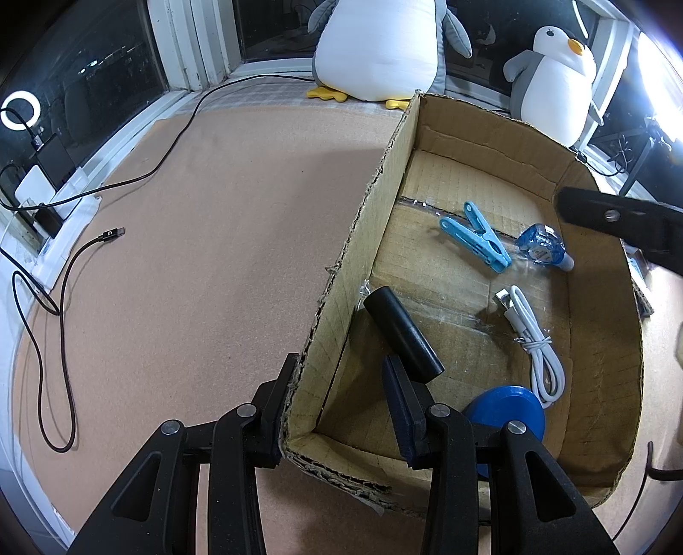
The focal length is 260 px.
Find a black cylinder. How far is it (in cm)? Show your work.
Location: (404, 333)
Edges: (389, 344), (416, 326)
Size in the image = √((416 − 389)² + (344 − 326)²) = 32 px
Real size ≈ 1.6 cm
Distance = focal length × real size ÷ size in the image = 260 × 1.6 ÷ 32 = 13.0 cm
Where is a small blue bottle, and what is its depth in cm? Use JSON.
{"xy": [541, 247], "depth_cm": 14.3}
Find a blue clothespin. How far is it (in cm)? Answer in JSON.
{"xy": [476, 237], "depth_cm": 15.4}
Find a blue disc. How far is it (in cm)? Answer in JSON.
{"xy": [505, 416], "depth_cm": 9.9}
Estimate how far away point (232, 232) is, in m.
0.174
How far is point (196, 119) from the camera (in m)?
0.273
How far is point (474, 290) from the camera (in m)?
0.149
